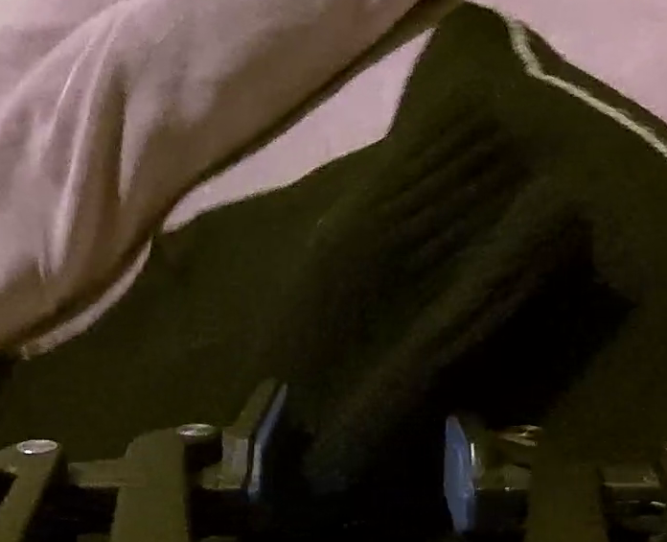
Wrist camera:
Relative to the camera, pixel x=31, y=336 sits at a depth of 45.2 centimetres.
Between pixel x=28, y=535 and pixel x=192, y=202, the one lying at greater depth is pixel x=192, y=202.
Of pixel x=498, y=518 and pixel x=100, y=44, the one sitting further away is pixel x=100, y=44.
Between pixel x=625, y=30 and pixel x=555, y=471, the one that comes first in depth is pixel x=555, y=471.
